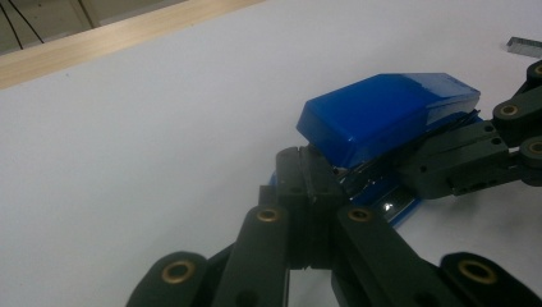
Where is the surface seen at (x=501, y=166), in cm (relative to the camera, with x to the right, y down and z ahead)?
(8.8, 0.5, 10.5)

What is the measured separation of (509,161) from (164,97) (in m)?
0.190

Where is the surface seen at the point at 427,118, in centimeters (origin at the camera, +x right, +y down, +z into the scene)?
(5.9, -1.3, 10.5)

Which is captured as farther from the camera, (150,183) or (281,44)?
(281,44)

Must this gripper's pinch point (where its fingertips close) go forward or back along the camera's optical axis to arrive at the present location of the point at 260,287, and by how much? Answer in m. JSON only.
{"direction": "back", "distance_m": 0.069}

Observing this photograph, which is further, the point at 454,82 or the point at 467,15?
the point at 467,15

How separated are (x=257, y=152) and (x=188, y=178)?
4.1 cm

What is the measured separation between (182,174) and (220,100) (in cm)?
6.3

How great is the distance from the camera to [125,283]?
116 mm

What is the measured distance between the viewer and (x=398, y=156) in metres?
0.114

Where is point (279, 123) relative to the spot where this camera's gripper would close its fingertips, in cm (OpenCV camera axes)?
(-0.4, -2.7, 6.3)

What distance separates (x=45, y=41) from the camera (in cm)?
103.1

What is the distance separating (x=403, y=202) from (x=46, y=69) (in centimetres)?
30.0

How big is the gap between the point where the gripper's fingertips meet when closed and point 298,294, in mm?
51

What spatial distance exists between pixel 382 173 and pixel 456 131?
0.032 meters

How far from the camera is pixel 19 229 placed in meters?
0.130

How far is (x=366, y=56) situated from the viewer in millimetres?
225

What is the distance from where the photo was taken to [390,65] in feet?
0.716

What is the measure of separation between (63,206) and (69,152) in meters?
0.037

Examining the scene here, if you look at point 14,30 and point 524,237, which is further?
point 14,30

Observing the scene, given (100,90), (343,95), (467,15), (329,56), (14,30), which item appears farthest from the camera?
(14,30)

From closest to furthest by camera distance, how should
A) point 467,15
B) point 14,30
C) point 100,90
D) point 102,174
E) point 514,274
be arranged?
1. point 514,274
2. point 102,174
3. point 100,90
4. point 467,15
5. point 14,30

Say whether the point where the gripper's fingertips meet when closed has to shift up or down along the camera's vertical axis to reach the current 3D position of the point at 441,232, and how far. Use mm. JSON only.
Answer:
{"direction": "down", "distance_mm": 30}

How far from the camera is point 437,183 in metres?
0.113

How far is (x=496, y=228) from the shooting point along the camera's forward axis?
0.133m

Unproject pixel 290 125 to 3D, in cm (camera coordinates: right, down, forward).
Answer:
(1.2, -1.8, 17.5)

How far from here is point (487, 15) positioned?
274 mm
